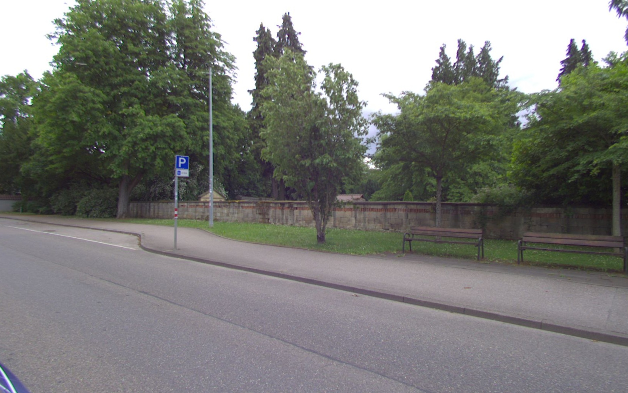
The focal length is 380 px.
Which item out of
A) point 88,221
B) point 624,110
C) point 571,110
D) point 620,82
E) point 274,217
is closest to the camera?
point 624,110

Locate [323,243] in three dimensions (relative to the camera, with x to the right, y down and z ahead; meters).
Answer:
(0.30, 1.49, 12.49)

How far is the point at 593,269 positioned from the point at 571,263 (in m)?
0.70

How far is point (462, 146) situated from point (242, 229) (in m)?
11.4

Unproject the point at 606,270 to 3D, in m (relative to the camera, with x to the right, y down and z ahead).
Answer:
(6.62, 1.62, 8.77)

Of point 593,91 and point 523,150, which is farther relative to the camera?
point 523,150

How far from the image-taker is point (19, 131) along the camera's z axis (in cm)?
3598

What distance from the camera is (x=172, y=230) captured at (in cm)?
1926

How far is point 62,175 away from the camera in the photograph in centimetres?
3434

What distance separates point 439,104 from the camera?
1191cm

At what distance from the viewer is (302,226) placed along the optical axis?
19952 millimetres

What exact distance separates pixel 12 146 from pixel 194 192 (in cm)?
2072

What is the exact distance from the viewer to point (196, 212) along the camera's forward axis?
25.6 m

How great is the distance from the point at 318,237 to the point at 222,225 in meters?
8.61

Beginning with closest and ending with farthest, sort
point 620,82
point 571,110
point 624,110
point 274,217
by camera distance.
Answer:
point 624,110
point 620,82
point 571,110
point 274,217

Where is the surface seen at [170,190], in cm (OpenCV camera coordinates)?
(-1086, -44, 2855)

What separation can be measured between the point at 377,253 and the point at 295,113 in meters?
4.76

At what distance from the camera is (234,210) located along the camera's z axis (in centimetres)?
2319

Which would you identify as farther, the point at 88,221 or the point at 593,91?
the point at 88,221

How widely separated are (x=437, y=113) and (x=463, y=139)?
2218 mm

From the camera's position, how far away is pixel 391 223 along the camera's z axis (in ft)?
56.0

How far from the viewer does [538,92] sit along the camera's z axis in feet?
38.4
